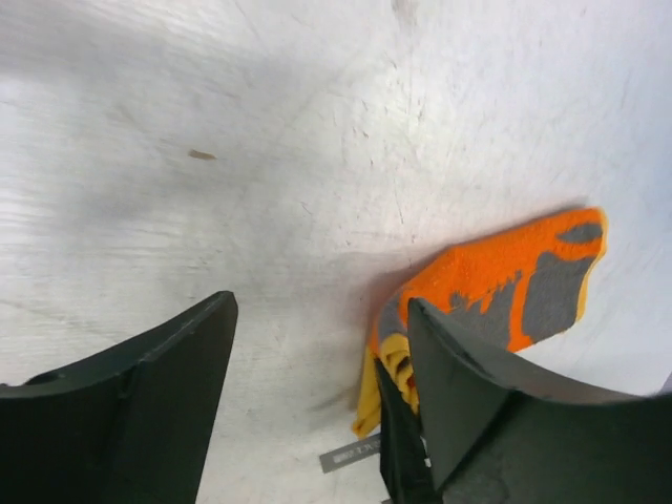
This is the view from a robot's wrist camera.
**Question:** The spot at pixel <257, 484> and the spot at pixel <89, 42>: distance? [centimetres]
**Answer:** 30 cm

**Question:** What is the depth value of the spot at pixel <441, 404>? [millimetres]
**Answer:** 101 mm

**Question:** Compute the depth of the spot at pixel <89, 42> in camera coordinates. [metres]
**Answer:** 0.16 m

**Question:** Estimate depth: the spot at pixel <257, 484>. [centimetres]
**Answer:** 31 cm

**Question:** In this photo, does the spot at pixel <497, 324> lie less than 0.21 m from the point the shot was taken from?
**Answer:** no

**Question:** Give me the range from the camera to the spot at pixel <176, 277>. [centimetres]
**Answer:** 22 cm

